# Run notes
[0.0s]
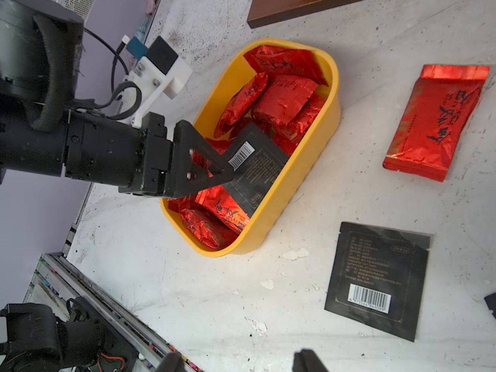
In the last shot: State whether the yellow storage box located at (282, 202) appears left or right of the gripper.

Right.

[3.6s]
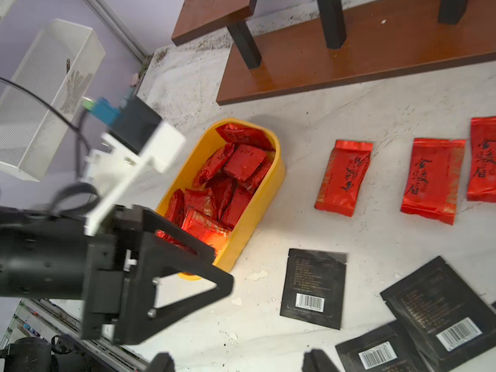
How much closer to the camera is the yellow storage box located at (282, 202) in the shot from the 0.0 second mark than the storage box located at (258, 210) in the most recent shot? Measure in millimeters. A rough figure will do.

93 millimetres.

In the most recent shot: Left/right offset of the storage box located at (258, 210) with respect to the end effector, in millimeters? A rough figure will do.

Right by 30 millimetres.

